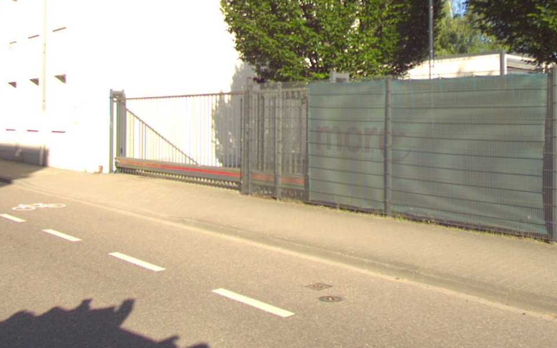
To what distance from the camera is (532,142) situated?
6.88 m

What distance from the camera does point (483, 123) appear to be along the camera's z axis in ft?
24.2

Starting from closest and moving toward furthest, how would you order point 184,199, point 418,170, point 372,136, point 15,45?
point 418,170 → point 372,136 → point 184,199 → point 15,45

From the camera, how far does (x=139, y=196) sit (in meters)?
11.9

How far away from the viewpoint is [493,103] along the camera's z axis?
23.6 feet

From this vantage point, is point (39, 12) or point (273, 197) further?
point (39, 12)

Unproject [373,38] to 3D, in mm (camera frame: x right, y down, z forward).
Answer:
(1717, -2347, 10019)

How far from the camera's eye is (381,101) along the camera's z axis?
8610 mm

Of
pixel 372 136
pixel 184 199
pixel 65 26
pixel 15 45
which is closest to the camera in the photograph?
pixel 372 136

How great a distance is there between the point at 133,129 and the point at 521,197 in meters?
11.9

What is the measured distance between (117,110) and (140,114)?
85 centimetres

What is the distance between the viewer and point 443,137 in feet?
25.7

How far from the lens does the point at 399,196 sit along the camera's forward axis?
850 centimetres

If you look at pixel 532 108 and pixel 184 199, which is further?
pixel 184 199

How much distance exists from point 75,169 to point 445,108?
39.7 feet

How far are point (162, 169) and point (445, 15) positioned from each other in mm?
7359

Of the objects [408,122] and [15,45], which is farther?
[15,45]

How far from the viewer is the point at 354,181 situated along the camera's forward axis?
9.08m

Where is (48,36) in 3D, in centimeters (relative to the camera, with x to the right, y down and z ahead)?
(-710, -417, 1816)

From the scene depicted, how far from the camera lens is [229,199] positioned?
36.1ft

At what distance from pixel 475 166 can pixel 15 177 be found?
13.0 meters

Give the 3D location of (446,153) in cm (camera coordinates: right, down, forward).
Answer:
(232, -27, 779)

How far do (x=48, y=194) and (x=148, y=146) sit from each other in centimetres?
414
